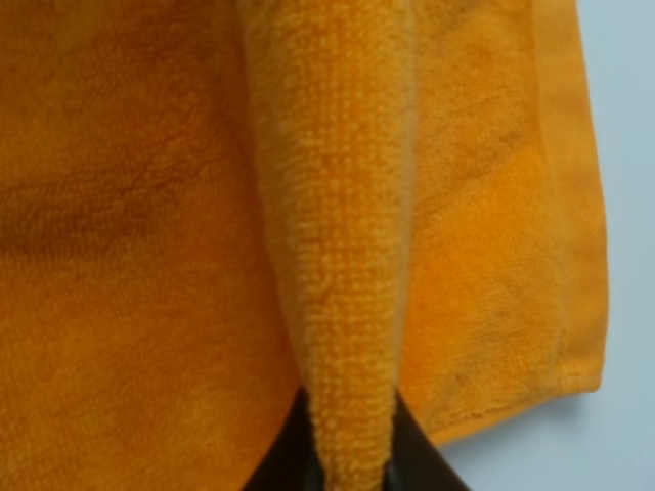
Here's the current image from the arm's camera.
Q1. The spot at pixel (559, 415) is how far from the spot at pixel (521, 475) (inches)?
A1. 0.9 in

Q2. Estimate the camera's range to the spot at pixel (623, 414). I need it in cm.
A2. 21.1 cm

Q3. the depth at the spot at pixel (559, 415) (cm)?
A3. 19.9 cm

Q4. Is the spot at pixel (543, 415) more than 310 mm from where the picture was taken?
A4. no

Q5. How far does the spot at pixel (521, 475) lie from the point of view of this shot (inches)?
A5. 7.6 in

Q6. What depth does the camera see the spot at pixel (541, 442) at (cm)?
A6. 19.7 cm

